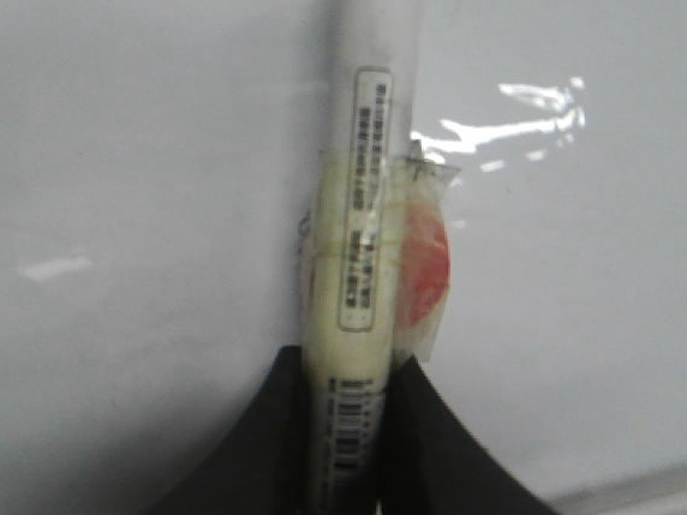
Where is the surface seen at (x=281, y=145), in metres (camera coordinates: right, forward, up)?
(-0.013, 0.124, 0.024)

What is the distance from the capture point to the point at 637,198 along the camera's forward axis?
13.0cm

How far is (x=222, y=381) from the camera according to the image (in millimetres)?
136

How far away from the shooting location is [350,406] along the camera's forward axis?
10.0 centimetres

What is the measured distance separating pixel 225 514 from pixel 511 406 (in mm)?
91

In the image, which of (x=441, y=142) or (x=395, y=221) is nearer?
(x=395, y=221)

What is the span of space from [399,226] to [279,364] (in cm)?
3.3

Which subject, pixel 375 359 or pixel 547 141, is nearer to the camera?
pixel 375 359

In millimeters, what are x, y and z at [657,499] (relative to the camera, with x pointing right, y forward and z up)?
(76, 147, -58)

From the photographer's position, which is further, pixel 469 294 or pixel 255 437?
pixel 469 294

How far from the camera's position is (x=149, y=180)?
0.411ft

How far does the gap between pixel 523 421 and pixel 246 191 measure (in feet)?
0.27

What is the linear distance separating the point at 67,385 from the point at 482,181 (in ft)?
0.34

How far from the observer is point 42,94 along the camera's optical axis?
121 millimetres

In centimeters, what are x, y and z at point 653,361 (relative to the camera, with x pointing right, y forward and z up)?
(7.2, 13.9, -2.4)

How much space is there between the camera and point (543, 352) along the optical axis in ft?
0.45

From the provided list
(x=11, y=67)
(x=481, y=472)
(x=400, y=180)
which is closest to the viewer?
(x=481, y=472)

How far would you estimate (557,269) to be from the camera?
5.23 inches

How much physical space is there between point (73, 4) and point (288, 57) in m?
0.04

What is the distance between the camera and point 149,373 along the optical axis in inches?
5.32

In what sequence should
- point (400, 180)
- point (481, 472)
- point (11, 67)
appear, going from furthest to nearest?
1. point (11, 67)
2. point (400, 180)
3. point (481, 472)

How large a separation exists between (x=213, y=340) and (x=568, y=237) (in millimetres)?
82

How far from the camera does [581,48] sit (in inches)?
4.81
